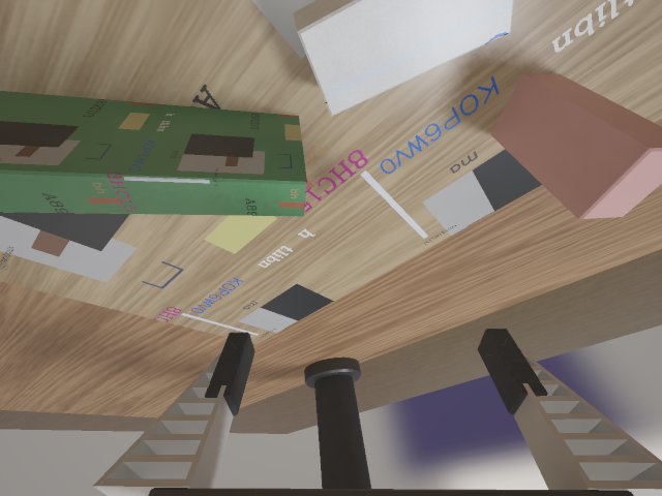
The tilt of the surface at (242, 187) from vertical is 89 degrees.
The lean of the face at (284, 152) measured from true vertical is 0 degrees.
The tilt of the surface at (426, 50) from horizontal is 0 degrees.
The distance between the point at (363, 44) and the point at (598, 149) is 9.7 cm.
